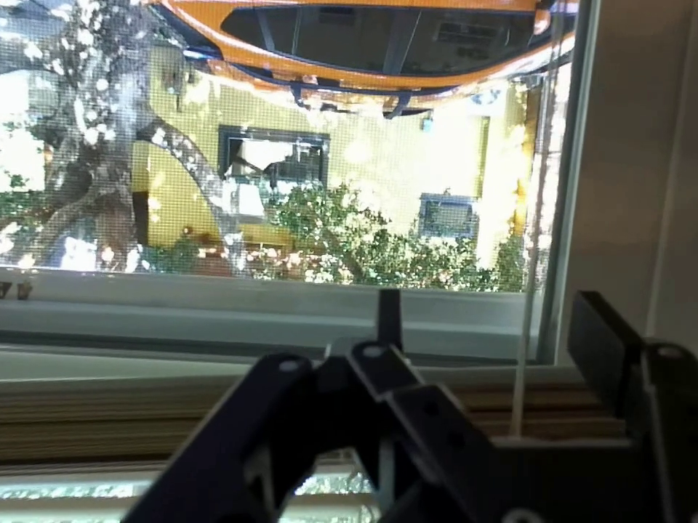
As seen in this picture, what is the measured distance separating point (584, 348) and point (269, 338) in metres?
0.13

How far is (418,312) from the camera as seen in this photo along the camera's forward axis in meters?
0.24

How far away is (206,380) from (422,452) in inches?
4.10

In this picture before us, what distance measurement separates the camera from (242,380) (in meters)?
0.11

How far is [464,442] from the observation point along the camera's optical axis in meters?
0.09

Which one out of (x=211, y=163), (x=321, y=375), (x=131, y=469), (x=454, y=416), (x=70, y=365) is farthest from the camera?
(x=211, y=163)

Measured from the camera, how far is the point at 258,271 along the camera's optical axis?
24.4 cm

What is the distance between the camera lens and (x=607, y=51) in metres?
0.19

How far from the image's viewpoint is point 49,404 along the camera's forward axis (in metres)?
0.17

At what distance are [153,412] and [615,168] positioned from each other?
0.18 meters

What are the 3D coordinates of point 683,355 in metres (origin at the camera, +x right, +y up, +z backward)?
(0.077, -0.022, -0.118)

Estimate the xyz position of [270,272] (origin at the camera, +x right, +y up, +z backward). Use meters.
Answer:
(-0.035, -0.005, -0.244)

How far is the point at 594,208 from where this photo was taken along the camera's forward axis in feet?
0.65

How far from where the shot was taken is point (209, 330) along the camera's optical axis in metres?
0.23

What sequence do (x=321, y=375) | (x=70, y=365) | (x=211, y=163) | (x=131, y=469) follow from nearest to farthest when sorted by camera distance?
(x=321, y=375) < (x=131, y=469) < (x=70, y=365) < (x=211, y=163)

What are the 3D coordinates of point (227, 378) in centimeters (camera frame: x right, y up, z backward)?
(-3.8, -3.7, -17.3)

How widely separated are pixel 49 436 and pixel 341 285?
122mm

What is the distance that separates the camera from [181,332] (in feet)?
0.77

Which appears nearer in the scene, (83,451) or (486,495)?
(486,495)

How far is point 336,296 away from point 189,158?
3.48 inches

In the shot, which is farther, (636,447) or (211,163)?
(211,163)

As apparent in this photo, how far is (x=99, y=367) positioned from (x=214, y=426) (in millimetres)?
129

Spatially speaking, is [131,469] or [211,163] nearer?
[131,469]
